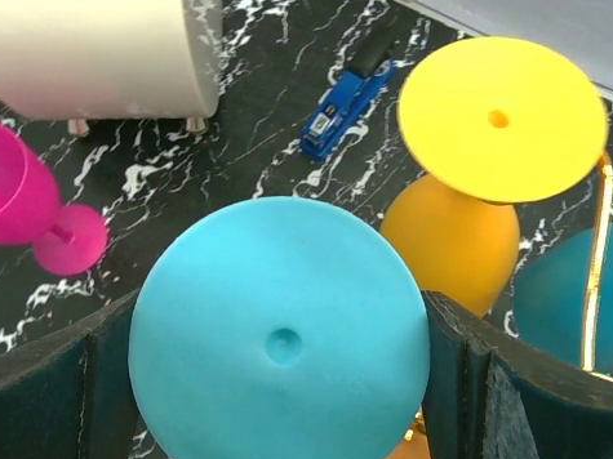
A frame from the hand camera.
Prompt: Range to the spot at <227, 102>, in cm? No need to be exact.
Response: About 56 centimeters.

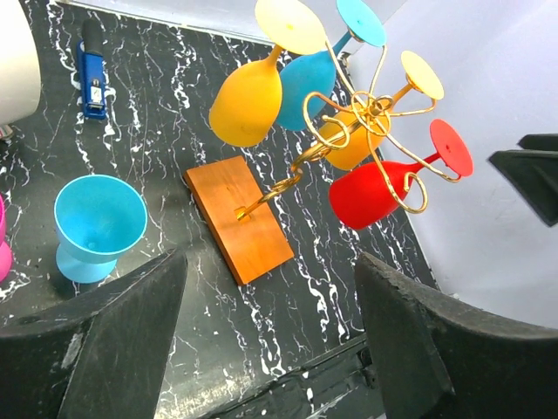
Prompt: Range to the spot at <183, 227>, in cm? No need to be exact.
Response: About 55 centimeters.

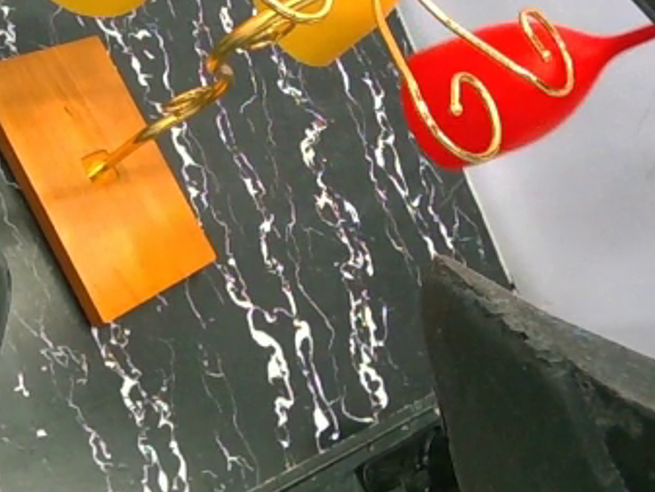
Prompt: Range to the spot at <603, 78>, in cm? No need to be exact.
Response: About 85 centimeters.

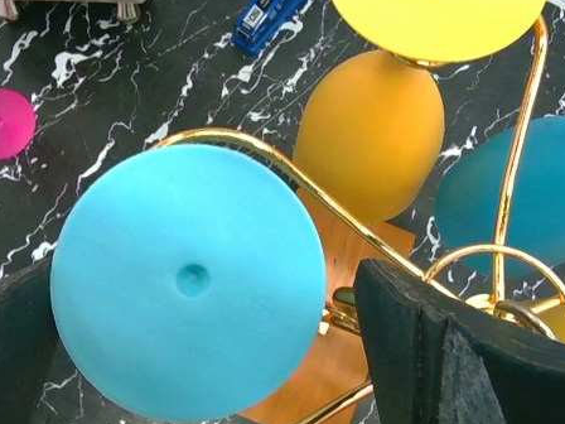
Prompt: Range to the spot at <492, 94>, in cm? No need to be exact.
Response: About 53 centimeters.

